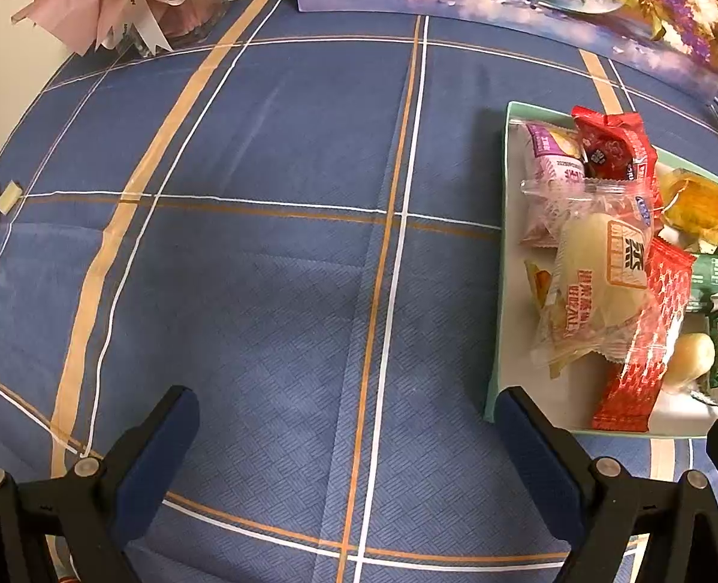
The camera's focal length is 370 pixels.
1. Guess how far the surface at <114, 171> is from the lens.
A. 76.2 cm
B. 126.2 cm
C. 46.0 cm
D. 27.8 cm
D. 27.8 cm
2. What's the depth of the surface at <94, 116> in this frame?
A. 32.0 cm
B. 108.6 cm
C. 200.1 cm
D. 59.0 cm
A. 32.0 cm
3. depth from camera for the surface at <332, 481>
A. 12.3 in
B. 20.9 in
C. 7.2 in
C. 7.2 in
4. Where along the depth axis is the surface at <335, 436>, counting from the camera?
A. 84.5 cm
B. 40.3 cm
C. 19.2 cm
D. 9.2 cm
C. 19.2 cm
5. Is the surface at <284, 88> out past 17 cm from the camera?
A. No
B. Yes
B. Yes
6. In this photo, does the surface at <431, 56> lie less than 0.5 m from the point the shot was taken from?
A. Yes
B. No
A. Yes
